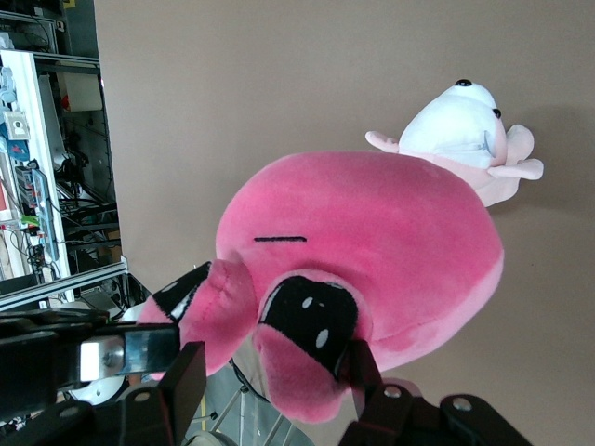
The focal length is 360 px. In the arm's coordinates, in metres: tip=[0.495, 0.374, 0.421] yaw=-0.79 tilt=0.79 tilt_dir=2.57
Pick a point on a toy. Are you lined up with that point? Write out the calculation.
Toy: at (373, 246)
Where the gripper would land if lowered vertically: (519, 205)
Gap right in the image: about 0.032 m (as if seen from straight overhead; perspective puts the point's pixel left of the landing spot)
Gap up in the image: about 0.054 m (as if seen from straight overhead; perspective puts the point's pixel below the landing spot)
Image right, in the arm's axes = (cos(yaw), sin(yaw)) = (cos(-0.79), sin(-0.79)) = (0.704, -0.710)
Image up, in the arm's axes = (-sin(yaw), cos(yaw)) = (0.710, 0.704)
Move = gap right * image right + gap up * image up = 0.032 * (0.704, -0.710) + 0.054 * (0.710, 0.704) = (0.061, 0.015) m
New position = tip + move = (0.495, 0.374) + (0.061, 0.015) = (0.556, 0.389) m
Length of the move = sqrt(0.061^2 + 0.015^2) = 0.063 m
Lined up (within 0.02 m)? 0.063 >= 0.02, so no
